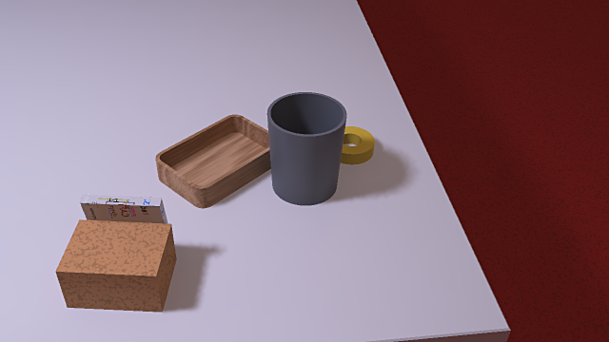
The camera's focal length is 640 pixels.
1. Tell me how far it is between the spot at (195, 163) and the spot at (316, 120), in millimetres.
about 184 mm
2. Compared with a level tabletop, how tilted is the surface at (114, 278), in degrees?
about 88°
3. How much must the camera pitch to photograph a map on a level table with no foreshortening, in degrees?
about 51°
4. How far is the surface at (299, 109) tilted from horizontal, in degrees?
about 87°
